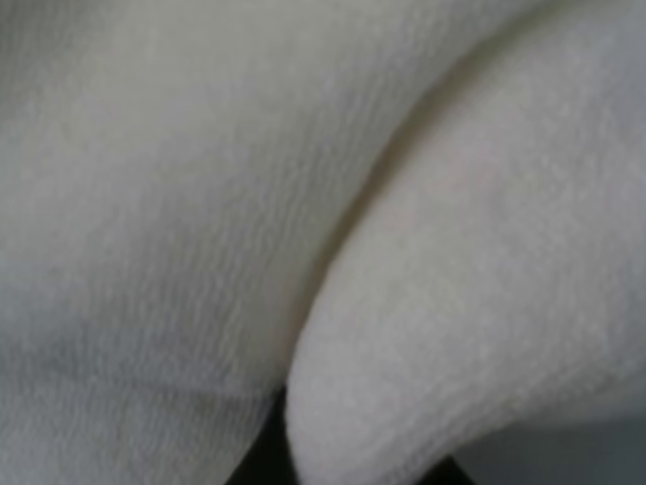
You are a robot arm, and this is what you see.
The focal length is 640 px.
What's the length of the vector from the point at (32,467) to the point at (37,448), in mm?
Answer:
4
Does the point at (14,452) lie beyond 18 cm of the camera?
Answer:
no
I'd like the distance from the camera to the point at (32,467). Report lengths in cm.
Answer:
9.1
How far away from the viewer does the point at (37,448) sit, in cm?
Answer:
9.4
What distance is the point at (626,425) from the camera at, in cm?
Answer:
9.8
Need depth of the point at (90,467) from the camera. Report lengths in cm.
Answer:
9.7
